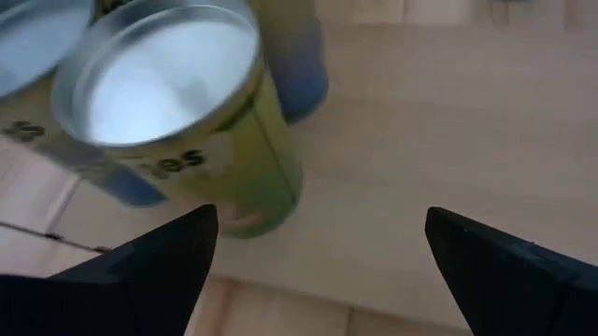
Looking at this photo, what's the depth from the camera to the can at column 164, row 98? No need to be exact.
The depth is 10 cm.

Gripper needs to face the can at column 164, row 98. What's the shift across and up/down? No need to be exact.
Translate 5 cm to the left and 4 cm up.

